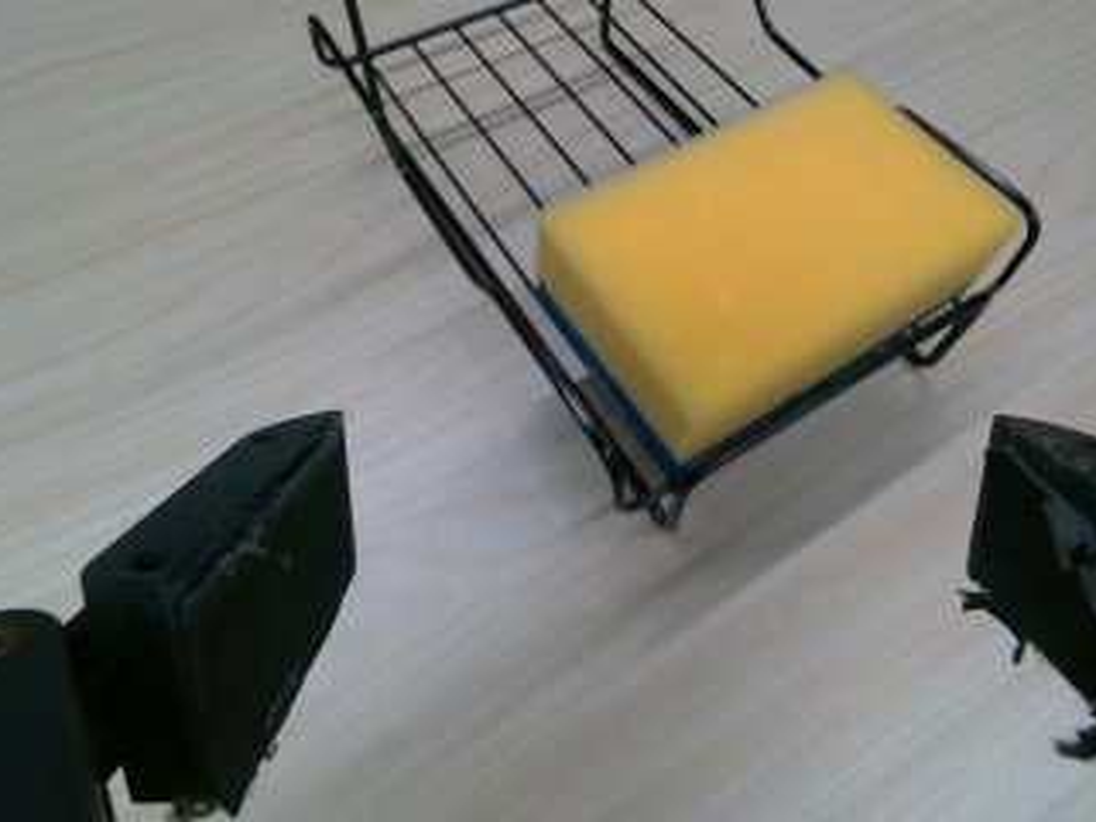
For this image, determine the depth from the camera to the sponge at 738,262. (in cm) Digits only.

18.2

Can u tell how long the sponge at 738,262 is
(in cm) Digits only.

11.2

